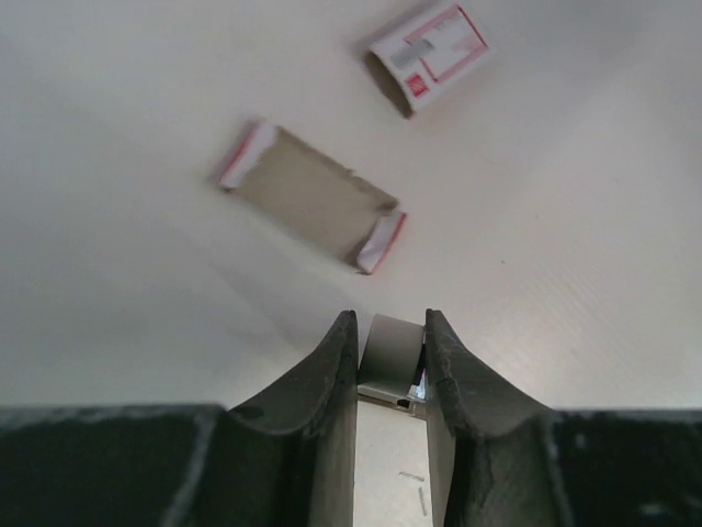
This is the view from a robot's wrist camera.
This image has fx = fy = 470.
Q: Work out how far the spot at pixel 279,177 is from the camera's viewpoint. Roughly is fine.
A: Around 22 centimetres.
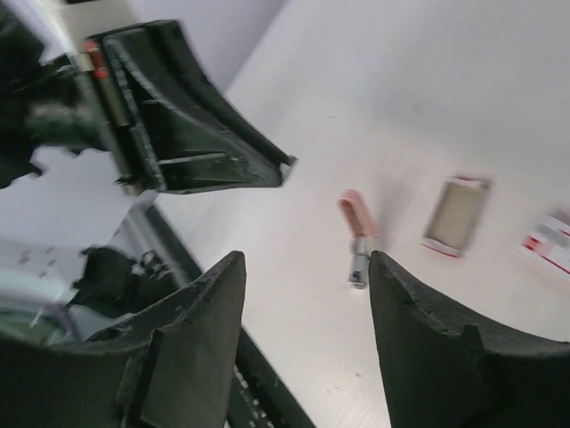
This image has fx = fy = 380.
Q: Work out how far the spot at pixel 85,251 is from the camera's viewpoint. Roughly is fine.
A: Around 54 centimetres.
